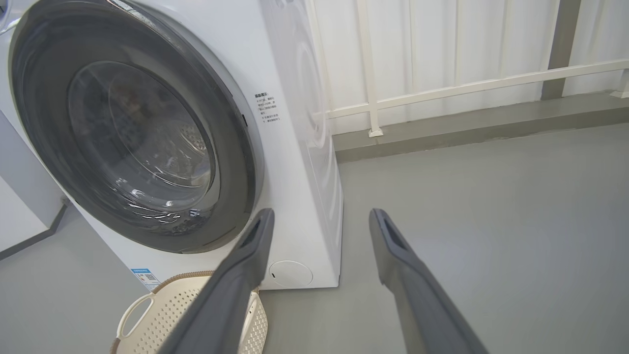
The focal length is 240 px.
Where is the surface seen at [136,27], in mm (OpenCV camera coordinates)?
(-229, -191, 300)

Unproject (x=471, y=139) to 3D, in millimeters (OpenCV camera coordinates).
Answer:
(725, -163, 1097)

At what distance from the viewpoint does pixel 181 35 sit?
0.313m

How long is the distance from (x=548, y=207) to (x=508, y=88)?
2.359ft

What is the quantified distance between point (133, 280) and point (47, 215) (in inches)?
39.85

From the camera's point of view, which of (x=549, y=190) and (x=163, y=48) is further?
(x=549, y=190)

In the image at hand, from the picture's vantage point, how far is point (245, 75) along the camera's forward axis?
354mm

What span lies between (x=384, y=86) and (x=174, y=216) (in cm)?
98.9

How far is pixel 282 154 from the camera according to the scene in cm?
40.9

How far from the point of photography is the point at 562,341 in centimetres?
38.6

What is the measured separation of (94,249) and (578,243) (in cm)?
168.1

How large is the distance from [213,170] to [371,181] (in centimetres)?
72.6

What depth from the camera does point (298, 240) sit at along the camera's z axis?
50.6 cm

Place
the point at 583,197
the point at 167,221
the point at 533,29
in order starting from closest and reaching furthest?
1. the point at 167,221
2. the point at 583,197
3. the point at 533,29

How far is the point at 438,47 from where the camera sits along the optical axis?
3.283 feet

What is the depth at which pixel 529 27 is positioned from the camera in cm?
92.8

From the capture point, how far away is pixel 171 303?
57.3cm

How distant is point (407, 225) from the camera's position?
0.739 m

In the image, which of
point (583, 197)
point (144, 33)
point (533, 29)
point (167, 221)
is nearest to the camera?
point (144, 33)

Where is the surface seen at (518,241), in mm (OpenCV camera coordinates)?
(515, 167, 590)

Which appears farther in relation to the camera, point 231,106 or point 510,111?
point 510,111

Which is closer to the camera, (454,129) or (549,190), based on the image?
(549,190)

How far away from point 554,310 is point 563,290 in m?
0.058
